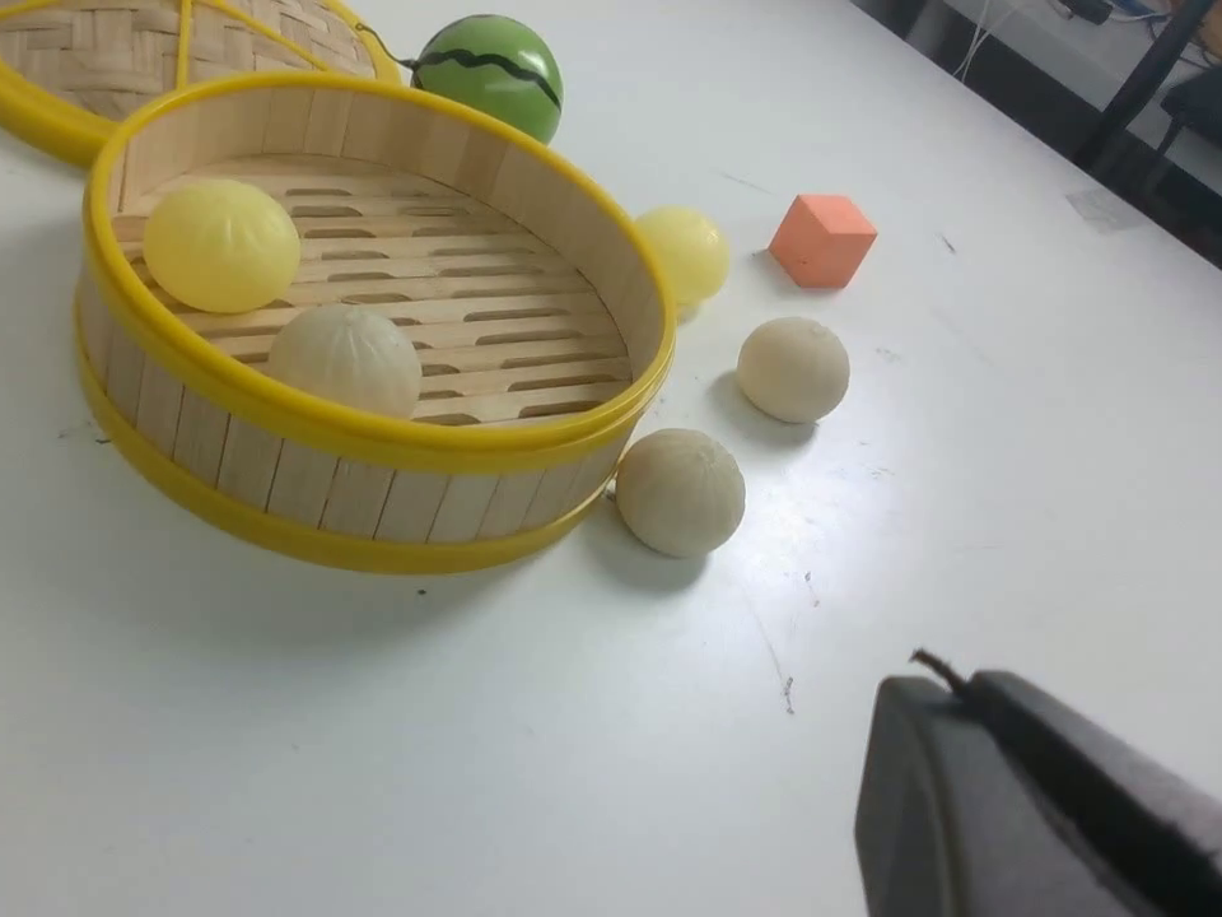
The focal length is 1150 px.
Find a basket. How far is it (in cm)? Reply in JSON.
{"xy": [463, 233], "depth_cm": 50.8}
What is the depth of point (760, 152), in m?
0.72
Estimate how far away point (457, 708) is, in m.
0.37
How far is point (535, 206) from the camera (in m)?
0.52
